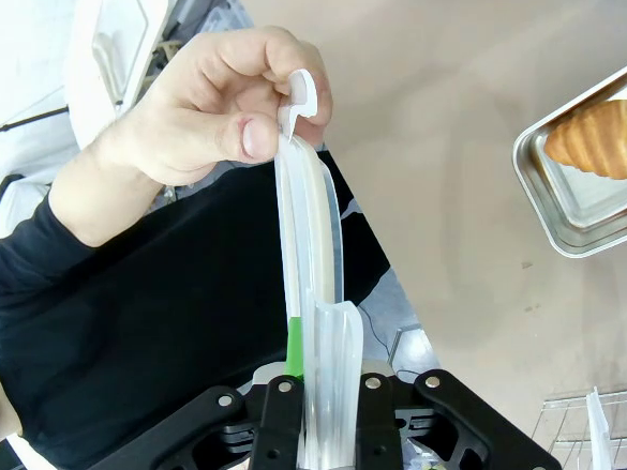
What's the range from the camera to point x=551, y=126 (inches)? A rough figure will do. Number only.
12
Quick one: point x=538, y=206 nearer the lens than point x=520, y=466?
no
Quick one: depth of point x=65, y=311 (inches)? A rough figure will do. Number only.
16
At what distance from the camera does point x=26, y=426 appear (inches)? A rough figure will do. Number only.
14
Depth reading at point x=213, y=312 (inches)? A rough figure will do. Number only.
20
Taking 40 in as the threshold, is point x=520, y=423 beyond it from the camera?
no
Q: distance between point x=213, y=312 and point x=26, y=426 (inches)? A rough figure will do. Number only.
13
